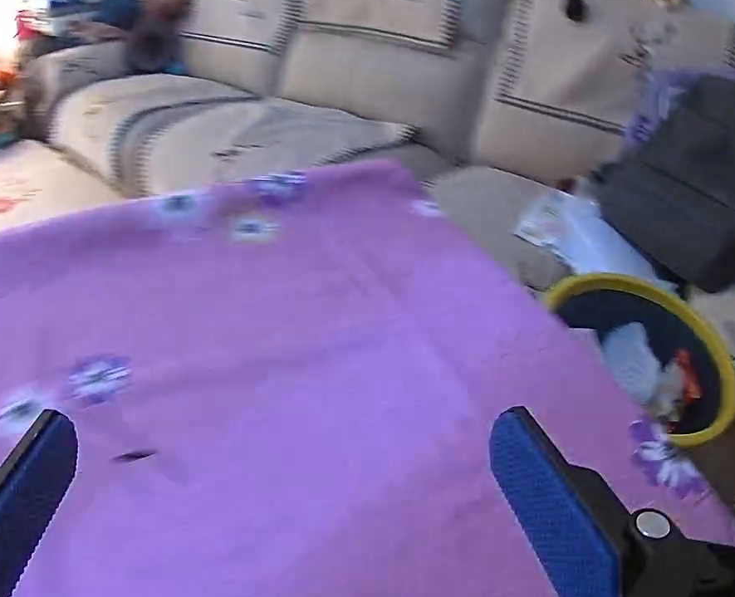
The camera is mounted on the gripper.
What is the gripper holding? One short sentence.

The gripper doesn't appear to be holding anything.

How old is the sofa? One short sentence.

I can't tell the sofa's age from a photo.

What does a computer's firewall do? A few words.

Filters network traffic

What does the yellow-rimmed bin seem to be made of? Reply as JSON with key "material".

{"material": "plastic"}

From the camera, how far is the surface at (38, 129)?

1837 millimetres.

